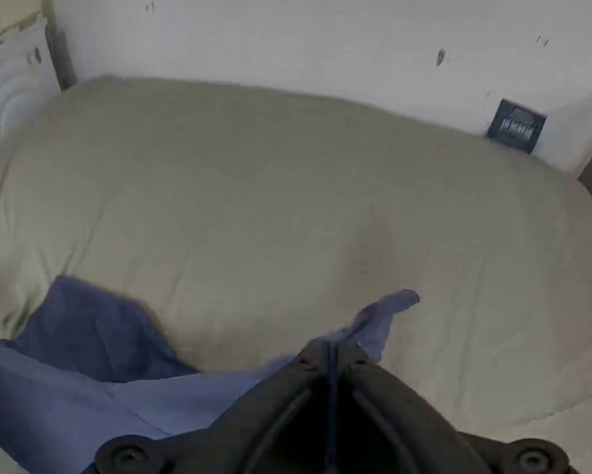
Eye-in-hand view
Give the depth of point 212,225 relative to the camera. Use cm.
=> 47.0 centimetres.
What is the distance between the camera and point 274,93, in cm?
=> 78.8 centimetres.
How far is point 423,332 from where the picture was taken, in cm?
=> 35.6 centimetres.
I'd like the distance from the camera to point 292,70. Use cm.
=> 79.1 centimetres.
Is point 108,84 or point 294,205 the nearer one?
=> Point 294,205.
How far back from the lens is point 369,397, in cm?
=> 7.2 centimetres.
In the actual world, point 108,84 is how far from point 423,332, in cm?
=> 130.6 centimetres.
